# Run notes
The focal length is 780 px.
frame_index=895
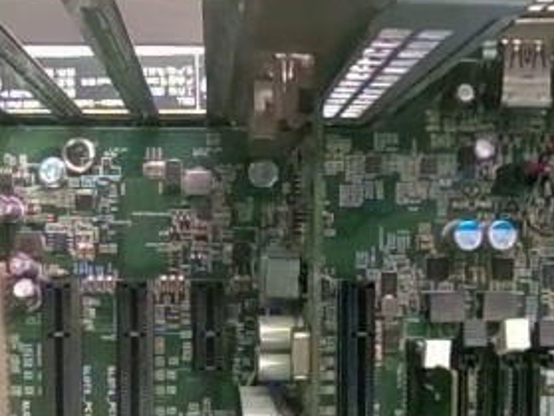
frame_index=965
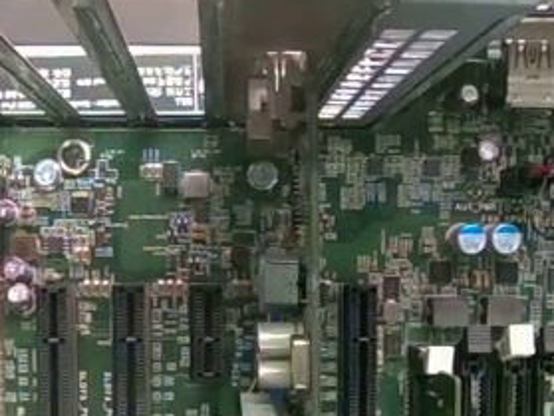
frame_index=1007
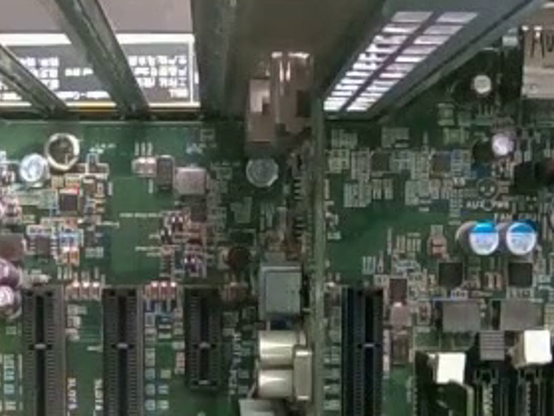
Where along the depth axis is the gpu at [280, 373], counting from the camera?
Around 15.3 cm

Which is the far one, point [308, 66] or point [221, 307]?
Point [221, 307]

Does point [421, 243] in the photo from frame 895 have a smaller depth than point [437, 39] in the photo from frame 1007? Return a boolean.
False

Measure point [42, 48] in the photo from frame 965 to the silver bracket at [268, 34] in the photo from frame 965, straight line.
Around 4.1 cm

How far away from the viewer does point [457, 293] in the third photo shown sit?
Around 20.6 cm

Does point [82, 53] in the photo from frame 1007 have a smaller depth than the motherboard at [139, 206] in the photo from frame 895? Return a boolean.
True

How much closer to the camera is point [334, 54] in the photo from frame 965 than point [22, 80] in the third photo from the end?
2.5 cm

